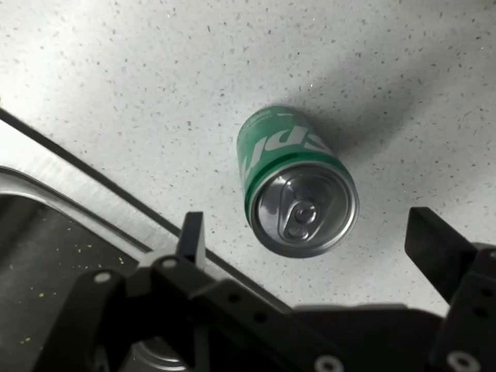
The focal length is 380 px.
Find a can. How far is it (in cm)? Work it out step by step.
Pixel: (301, 202)
Opposite edges: (246, 217), (331, 151)
Size in the image = √((331 − 246)² + (217 − 151)²) = 108 px
Real size ≈ 5.4 cm
Depth = focal length × real size / size in the image = 380 × 5.4 / 108 = 19.0 cm
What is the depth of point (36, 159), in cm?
27.6
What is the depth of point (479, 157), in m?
0.29
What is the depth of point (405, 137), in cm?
28.4
